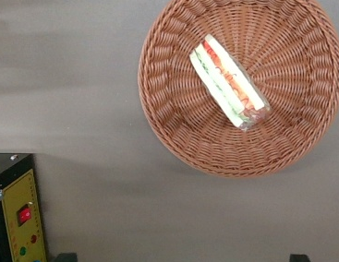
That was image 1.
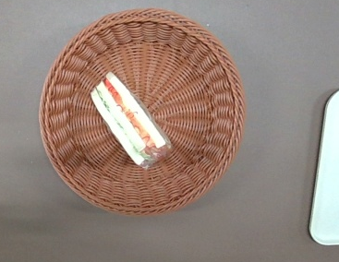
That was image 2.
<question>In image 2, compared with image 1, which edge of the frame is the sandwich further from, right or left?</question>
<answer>right</answer>
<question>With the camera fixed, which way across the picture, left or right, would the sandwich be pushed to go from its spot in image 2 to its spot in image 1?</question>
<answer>right</answer>
